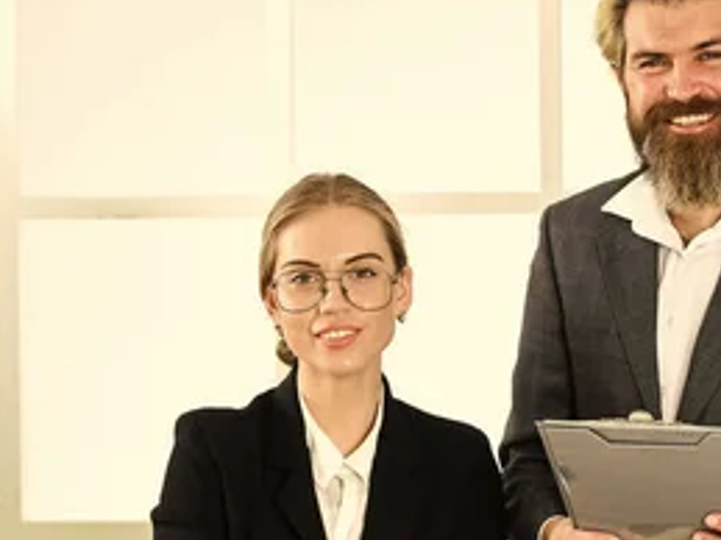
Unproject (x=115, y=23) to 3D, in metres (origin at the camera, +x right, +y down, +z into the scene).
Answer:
(-0.47, -0.48, 4.93)

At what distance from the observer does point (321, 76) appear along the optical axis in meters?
4.89

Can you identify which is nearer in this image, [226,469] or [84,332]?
[226,469]

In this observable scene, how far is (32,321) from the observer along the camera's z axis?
492cm

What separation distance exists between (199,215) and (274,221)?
1.44 metres

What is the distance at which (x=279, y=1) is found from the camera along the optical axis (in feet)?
16.1

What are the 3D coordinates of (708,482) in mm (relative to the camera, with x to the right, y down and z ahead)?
(454, 278, 3295)

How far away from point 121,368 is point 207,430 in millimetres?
1377

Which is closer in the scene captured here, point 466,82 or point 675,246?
point 675,246

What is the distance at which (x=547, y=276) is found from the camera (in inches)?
147

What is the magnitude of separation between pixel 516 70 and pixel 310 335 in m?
1.51

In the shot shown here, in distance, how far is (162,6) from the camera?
4.93 meters

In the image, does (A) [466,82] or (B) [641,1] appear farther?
(A) [466,82]

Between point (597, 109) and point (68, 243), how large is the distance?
41.3 inches

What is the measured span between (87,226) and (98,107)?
23cm

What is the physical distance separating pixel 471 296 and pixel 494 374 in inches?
6.1

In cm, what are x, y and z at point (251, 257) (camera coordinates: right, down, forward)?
(-21, -2, 488)

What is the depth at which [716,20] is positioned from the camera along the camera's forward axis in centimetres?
358

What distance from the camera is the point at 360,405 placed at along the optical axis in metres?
3.56

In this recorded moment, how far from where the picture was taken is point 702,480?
10.8 feet

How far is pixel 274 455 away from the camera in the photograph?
3.53 m
